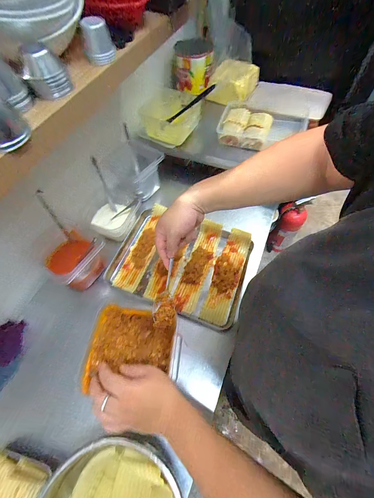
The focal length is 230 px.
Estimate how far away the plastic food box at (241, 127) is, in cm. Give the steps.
Opposite edges: (219, 120), (268, 135)
Real size ≈ 18.9 cm
Apparent size = √((268 − 219)² + (135 − 120)²) = 51 px
Distance from the camera = focal length × real size / apparent size = 230 × 18.9 / 51 = 85.2 cm
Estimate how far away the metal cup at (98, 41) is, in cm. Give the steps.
Opposite edges: (86, 16), (106, 65)
Real size ≈ 8.8 cm
Apparent size = √((106 − 86)² + (65 − 16)²) = 53 px
Distance from the camera = focal length × real size / apparent size = 230 × 8.8 / 53 = 38.2 cm
